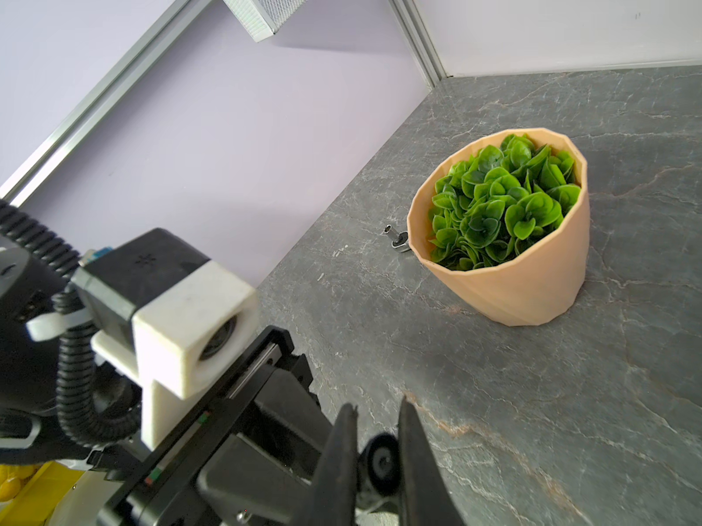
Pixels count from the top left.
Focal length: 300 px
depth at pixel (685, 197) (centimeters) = 23.4
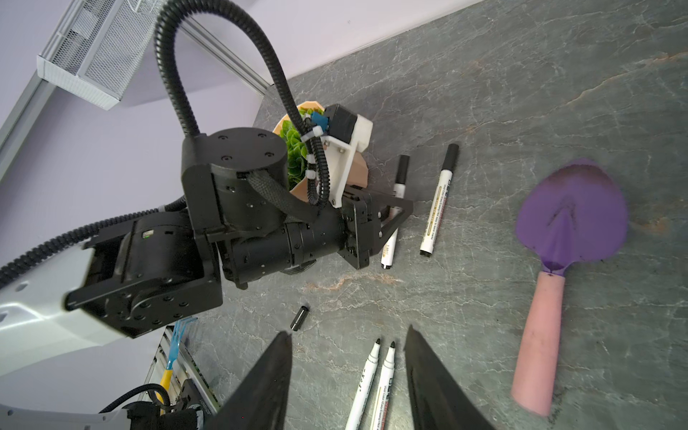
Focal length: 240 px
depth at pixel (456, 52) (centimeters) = 36.0
